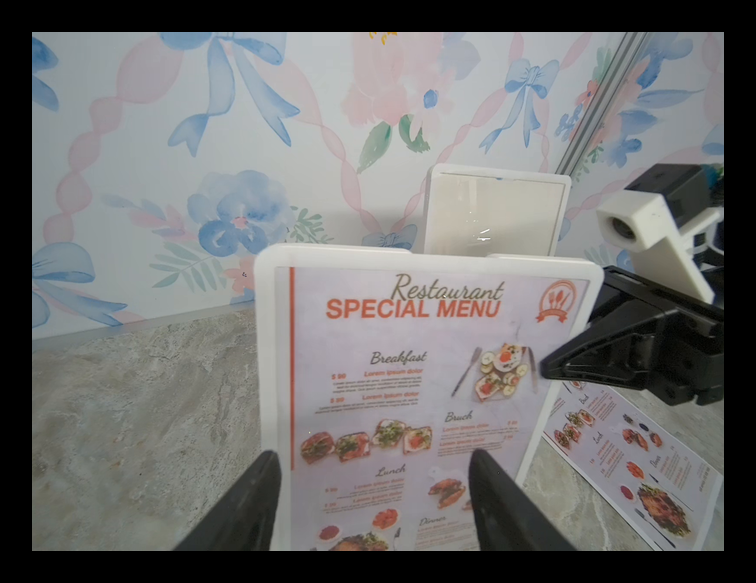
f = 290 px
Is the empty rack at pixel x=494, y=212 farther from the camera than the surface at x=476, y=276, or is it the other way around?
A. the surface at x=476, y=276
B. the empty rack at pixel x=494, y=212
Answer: B
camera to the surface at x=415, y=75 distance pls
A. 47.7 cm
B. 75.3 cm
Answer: A
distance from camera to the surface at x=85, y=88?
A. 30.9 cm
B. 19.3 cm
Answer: A
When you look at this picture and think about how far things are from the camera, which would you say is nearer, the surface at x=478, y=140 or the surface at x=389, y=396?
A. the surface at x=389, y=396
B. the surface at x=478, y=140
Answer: A
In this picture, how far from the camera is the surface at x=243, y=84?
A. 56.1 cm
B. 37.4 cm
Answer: B
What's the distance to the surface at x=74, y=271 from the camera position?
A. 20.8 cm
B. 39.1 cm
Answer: B
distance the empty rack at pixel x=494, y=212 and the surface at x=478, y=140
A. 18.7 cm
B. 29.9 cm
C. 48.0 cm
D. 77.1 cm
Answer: B
